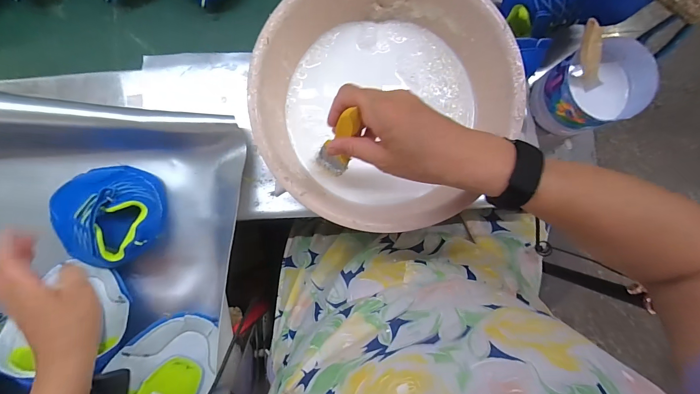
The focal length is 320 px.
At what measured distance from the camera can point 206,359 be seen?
444 mm

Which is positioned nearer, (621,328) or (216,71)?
(216,71)

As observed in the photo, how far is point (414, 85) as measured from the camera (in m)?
0.445

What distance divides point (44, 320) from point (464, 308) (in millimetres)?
391

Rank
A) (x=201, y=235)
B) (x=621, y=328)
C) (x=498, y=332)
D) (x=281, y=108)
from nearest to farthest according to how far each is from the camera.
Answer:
1. (x=498, y=332)
2. (x=281, y=108)
3. (x=201, y=235)
4. (x=621, y=328)

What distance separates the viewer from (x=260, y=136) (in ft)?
1.204

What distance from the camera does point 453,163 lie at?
0.266 meters

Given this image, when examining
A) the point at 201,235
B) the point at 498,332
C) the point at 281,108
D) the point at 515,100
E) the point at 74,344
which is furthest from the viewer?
the point at 201,235

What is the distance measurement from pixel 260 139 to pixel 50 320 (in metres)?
0.264

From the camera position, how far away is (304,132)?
448 mm

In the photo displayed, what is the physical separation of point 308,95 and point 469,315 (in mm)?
334

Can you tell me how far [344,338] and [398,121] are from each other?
204 millimetres

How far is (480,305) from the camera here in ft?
0.985

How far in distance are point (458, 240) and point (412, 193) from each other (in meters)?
0.102

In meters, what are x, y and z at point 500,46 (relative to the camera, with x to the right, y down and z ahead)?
(0.175, -0.175, 0.376)

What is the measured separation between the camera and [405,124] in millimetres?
264

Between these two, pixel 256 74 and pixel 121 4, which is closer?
pixel 256 74

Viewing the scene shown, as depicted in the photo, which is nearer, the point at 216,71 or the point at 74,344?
the point at 74,344

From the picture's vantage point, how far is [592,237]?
27.8 cm

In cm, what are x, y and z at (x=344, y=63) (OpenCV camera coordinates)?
(-0.8, -18.5, 44.9)

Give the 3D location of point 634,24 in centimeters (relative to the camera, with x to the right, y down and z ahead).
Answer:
(120.3, -72.8, 136.8)

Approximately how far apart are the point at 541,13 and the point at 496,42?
0.258 ft

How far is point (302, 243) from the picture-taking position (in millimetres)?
545
